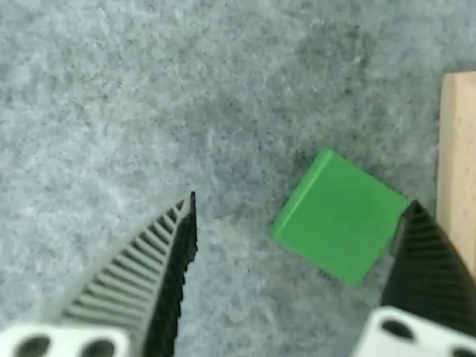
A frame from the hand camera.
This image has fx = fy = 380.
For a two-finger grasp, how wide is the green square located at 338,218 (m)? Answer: 0.033 m
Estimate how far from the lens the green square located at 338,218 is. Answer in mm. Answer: 120 mm
